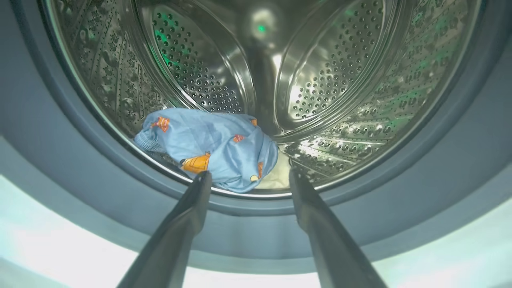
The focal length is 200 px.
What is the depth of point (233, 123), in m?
0.224
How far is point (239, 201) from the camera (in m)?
0.201
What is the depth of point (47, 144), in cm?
11.9
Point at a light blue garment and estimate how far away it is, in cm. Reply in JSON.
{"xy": [185, 133], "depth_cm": 19.1}
